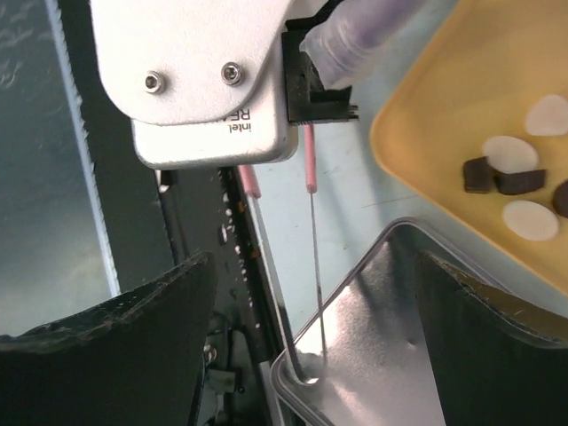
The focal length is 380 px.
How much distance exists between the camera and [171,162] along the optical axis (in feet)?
0.322

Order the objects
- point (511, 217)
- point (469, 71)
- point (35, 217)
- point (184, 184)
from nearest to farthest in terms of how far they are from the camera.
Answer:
point (511, 217) → point (469, 71) → point (184, 184) → point (35, 217)

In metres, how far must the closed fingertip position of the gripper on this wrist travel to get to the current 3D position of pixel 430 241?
0.186

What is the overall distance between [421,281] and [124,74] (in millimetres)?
112

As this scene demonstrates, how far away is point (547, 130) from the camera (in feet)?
0.882

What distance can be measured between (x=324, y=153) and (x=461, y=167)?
11.3 cm

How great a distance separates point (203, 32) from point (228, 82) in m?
0.013

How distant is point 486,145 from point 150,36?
0.871ft

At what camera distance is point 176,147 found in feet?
0.318

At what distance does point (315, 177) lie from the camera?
1.059 ft

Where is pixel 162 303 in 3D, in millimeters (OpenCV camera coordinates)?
(-31, 24, 103)

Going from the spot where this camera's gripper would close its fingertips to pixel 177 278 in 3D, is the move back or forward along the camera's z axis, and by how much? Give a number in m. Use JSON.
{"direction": "back", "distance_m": 0.032}

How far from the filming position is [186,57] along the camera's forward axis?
91 millimetres

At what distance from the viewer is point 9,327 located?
385 mm

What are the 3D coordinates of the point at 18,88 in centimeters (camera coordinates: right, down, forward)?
(-25.9, -12.2, 39.2)

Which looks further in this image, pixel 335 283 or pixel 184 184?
pixel 184 184

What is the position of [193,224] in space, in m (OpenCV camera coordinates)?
(-0.080, 0.011, 0.348)

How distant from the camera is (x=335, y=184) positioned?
12.70 inches

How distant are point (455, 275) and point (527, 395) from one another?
1.81 inches

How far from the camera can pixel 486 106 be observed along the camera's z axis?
0.962 feet

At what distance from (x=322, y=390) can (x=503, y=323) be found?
27.2 cm

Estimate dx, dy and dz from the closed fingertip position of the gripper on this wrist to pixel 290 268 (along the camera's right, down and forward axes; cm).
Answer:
(-0.5, 3.0, 18.0)

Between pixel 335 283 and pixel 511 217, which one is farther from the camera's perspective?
pixel 335 283

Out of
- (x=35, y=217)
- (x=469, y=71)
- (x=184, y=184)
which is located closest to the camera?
(x=469, y=71)

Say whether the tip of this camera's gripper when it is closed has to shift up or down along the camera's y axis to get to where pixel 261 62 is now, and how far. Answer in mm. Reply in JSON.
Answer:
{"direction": "up", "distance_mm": 53}

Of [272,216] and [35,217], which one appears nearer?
[272,216]

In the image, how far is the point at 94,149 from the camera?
14.56 inches
